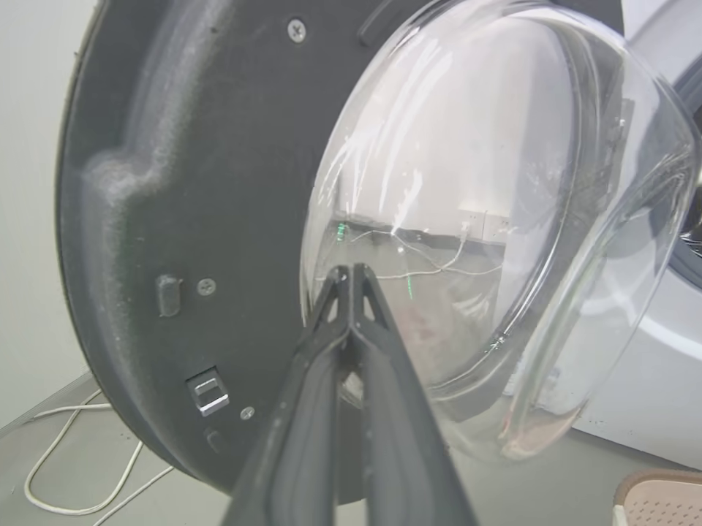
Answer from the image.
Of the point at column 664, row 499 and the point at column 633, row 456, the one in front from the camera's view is the point at column 664, row 499.
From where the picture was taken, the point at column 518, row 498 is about 540 millimetres away.
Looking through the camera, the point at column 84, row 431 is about 742 millimetres away.
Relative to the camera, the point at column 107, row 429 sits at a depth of 739 millimetres.
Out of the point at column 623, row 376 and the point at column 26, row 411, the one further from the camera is the point at column 26, row 411.
